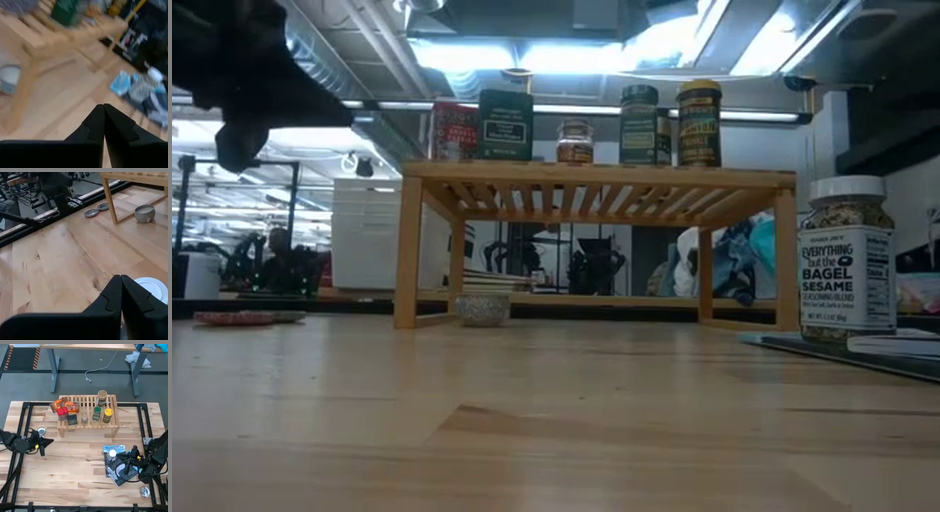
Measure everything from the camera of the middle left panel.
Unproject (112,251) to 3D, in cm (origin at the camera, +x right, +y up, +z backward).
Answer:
(7.6, 1.2, -39.5)

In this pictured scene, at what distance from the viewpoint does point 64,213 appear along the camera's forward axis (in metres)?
0.69

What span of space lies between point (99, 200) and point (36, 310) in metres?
0.56

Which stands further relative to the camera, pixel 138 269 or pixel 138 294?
pixel 138 269

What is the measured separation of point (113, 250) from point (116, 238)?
0.05m

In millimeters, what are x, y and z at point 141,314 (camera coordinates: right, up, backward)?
(23, -24, -58)

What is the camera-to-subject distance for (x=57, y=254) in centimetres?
48.4

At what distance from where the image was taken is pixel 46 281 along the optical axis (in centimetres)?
40.1

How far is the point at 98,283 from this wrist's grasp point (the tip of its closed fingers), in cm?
22.7

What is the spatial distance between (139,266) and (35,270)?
29.4 cm

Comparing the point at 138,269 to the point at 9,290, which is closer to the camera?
the point at 138,269

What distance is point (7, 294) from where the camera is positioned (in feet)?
1.37

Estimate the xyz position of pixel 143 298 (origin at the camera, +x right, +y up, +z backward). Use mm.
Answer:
(27, -19, -65)

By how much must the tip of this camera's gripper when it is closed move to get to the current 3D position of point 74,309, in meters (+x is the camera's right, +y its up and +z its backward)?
(-0.044, -0.086, -0.195)

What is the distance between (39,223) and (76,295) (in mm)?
453

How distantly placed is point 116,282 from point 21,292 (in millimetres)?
368

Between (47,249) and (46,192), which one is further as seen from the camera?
(46,192)

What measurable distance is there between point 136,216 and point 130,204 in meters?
0.15

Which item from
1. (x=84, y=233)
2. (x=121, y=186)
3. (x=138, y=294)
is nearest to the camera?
(x=138, y=294)

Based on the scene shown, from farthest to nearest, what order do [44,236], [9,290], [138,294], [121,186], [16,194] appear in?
[16,194]
[121,186]
[44,236]
[9,290]
[138,294]

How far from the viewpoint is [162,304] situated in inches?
2.30

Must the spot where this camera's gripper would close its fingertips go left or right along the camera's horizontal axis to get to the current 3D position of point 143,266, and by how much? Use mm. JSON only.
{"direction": "right", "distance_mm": 104}

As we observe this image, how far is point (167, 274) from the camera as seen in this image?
278 mm

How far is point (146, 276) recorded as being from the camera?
0.966 ft

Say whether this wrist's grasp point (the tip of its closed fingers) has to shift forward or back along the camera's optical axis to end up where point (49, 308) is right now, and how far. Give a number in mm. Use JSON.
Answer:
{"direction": "forward", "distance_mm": 224}

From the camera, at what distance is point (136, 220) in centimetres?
47.2

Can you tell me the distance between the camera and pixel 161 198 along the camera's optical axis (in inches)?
20.51
